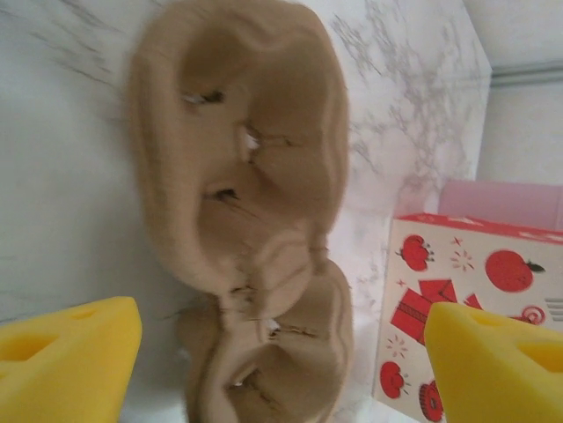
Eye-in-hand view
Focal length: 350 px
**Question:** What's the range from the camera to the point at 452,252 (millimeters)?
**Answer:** 332 mm

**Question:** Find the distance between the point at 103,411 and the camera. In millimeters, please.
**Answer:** 77 mm

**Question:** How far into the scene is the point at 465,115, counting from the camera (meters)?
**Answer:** 0.553 m

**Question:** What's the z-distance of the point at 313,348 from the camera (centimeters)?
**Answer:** 20.2 cm

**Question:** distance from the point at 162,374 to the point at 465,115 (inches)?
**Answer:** 22.6 in

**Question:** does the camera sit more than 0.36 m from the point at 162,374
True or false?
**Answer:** false

